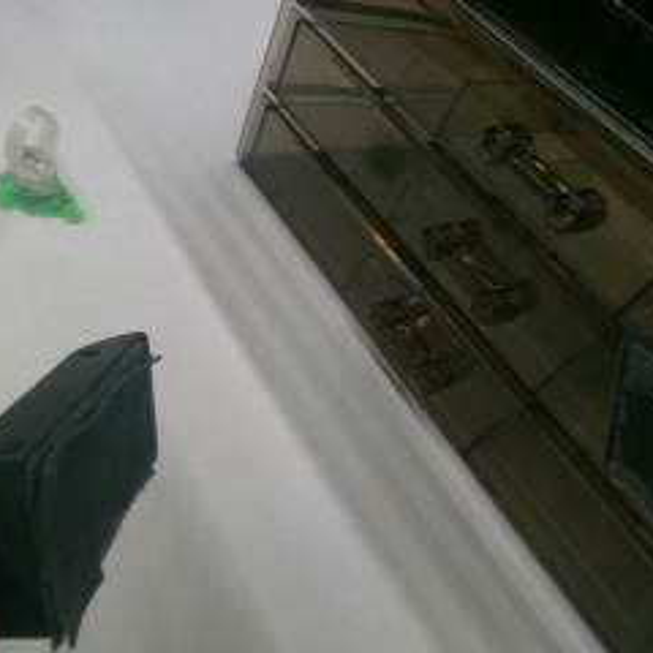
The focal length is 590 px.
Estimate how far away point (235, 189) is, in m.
0.240
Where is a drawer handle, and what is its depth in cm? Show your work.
Pixel: (575, 213)
Endpoints: (489, 125), (591, 227)
Size in pixels = √((591 - 489)² + (227 - 125)²) = 144 px
Physical size ≈ 3.5 cm
Distance = focal length × physical size / size in pixels = 590 × 3.5 / 144 = 14.3 cm
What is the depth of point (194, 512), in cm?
14.9
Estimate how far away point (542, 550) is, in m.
0.174
